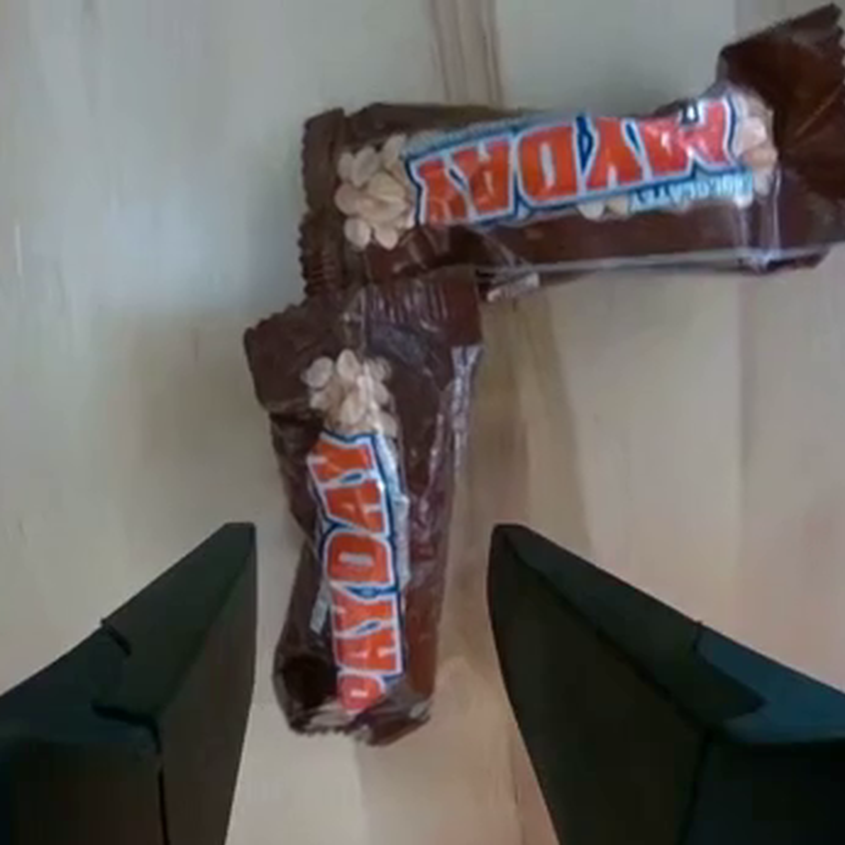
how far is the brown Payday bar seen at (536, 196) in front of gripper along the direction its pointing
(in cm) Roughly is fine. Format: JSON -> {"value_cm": 4}
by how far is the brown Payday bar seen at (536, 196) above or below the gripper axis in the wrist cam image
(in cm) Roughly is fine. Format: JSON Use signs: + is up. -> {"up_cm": 5}
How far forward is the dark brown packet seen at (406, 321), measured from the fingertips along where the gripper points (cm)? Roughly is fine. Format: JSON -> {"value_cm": 4}
